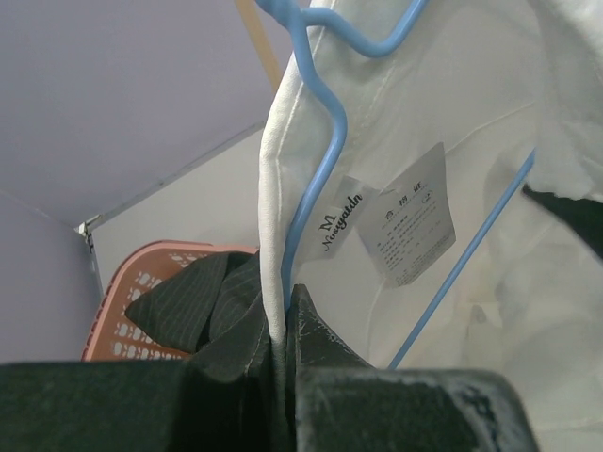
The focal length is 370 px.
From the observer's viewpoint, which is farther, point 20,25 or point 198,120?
point 198,120

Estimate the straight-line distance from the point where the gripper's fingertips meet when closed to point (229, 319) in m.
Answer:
0.249

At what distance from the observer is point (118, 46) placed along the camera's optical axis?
0.546 m

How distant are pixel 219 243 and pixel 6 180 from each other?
0.378 m

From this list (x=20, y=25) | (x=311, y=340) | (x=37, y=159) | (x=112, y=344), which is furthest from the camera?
(x=37, y=159)

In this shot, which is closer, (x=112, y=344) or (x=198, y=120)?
(x=112, y=344)

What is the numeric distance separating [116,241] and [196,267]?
0.366 meters

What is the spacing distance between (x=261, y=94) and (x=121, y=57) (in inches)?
10.10

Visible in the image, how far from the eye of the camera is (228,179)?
0.709 metres

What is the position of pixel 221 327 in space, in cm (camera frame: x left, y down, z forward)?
(8.8, 10.2, 38.0)

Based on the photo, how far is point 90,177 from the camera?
0.690 metres

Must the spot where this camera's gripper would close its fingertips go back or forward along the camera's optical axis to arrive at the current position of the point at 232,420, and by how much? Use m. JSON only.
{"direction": "back", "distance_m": 0.098}

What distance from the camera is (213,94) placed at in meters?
0.677

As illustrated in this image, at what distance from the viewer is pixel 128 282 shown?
45.9 cm

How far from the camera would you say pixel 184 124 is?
0.698 meters

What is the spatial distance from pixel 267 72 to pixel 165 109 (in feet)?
0.833

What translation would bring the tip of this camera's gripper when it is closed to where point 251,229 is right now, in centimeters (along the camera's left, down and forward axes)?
(8.8, -2.5, 49.4)

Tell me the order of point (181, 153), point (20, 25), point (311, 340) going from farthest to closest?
point (181, 153)
point (20, 25)
point (311, 340)

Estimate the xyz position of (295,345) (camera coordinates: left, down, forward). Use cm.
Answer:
(0.3, 2.7, 8.4)

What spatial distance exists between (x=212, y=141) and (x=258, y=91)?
0.457 ft

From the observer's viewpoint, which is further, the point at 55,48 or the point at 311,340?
the point at 55,48

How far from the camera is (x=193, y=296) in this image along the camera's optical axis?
42.4 cm

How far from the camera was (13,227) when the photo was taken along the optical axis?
0.605m

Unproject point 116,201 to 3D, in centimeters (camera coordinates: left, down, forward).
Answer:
(39.6, -5.7, 76.0)

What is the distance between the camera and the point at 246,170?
706 millimetres

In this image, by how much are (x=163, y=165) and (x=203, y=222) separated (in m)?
0.168

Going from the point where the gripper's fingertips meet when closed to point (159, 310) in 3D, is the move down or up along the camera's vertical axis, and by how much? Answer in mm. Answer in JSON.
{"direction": "down", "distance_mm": 73}
